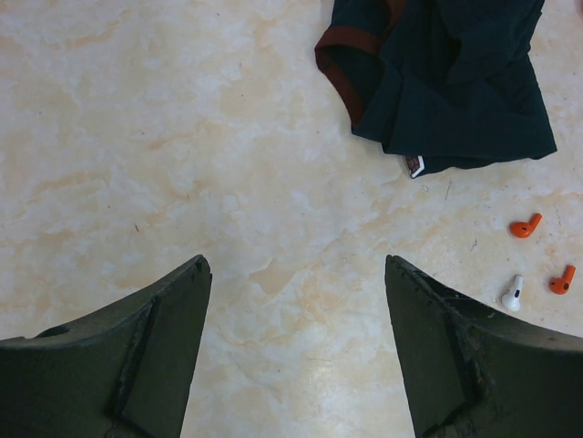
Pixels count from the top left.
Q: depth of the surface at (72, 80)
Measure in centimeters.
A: 35.1 centimeters.
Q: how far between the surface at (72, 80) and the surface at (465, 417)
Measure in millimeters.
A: ~419 millimeters
